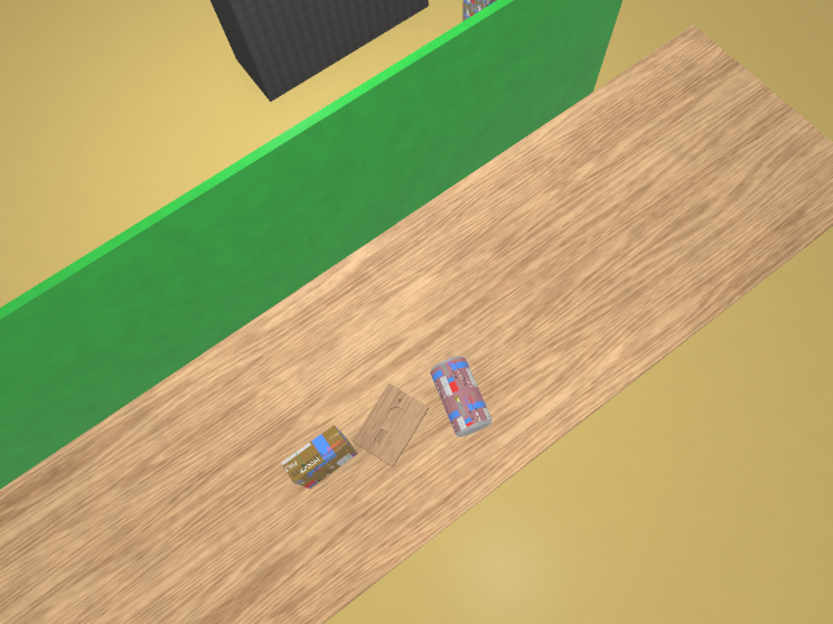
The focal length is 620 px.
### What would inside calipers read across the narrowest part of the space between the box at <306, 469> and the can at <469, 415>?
approximately 16.4 centimetres

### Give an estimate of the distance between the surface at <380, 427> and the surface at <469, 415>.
approximately 15.9 centimetres

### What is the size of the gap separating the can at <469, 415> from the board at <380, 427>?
approximately 2.7 centimetres

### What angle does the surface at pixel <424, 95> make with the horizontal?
approximately 90°

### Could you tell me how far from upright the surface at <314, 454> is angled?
approximately 90°

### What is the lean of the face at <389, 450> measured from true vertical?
approximately 90°

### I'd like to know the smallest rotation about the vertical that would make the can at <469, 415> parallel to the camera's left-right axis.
approximately 69°

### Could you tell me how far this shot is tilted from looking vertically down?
approximately 20°

